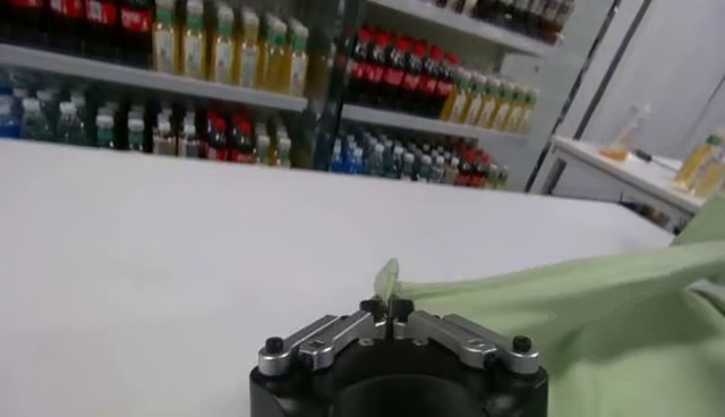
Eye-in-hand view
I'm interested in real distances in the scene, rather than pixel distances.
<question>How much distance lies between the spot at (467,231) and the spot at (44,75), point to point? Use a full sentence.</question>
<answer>A string stretched from the spot at (467,231) to the spot at (44,75) would measure 129 centimeters.</answer>
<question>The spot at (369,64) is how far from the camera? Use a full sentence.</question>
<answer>From the viewpoint of this photo, the spot at (369,64) is 123 centimeters away.</answer>
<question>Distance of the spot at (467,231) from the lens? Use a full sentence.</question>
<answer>The spot at (467,231) appears at a camera distance of 51 centimeters.</answer>
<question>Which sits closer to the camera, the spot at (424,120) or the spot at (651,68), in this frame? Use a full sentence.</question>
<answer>For the spot at (424,120) versus the spot at (651,68), closer to the camera is the spot at (424,120).</answer>
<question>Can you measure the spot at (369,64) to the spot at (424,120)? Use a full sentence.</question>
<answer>The segment joining the spot at (369,64) and the spot at (424,120) has a length of 28 centimeters.</answer>
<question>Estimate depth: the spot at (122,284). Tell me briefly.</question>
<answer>The camera depth at the spot at (122,284) is 27 centimeters.</answer>
